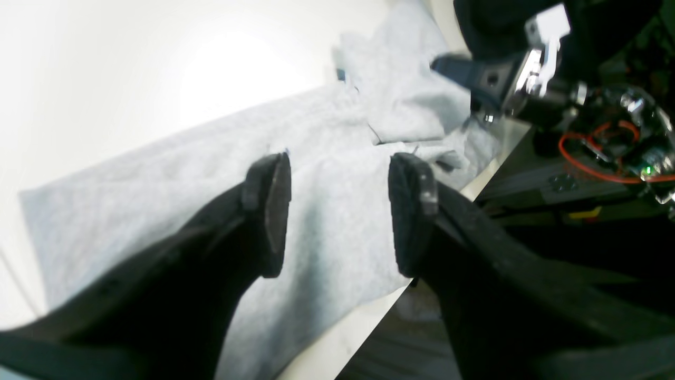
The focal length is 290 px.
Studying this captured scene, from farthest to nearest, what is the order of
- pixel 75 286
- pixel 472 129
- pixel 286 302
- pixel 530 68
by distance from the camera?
pixel 472 129 > pixel 530 68 > pixel 286 302 > pixel 75 286

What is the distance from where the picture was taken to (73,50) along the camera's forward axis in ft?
0.568

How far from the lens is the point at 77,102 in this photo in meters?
0.168

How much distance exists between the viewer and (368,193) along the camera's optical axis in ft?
0.862

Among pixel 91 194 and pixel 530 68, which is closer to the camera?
pixel 91 194

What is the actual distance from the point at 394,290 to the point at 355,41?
0.257 metres

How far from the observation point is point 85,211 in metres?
0.156

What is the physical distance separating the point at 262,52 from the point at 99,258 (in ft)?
0.628

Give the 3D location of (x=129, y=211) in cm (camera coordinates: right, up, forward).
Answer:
(-12.5, -1.1, 16.7)

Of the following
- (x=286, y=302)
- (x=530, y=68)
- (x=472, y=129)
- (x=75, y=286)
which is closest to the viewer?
(x=75, y=286)

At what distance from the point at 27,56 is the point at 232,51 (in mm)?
122

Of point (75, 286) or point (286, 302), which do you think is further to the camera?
point (286, 302)

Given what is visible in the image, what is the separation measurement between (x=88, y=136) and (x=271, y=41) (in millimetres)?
158

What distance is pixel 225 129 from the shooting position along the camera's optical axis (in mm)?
211

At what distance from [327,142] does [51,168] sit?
179 millimetres

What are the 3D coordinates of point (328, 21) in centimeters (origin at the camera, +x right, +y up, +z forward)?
(-1.6, 18.0, 29.9)

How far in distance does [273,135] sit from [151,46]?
102mm

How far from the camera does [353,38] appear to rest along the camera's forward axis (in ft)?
1.017

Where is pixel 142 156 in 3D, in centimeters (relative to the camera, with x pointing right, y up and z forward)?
(-12.5, 2.3, 17.8)

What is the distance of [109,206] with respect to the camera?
0.163 metres

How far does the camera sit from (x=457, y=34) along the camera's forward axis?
455mm

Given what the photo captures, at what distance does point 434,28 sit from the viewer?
0.402 meters
